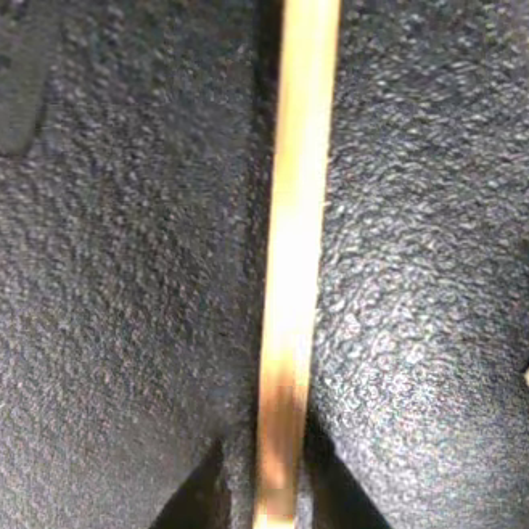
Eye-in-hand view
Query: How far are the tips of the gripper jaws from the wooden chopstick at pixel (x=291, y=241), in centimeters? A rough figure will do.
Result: About 5 centimeters straight-line.
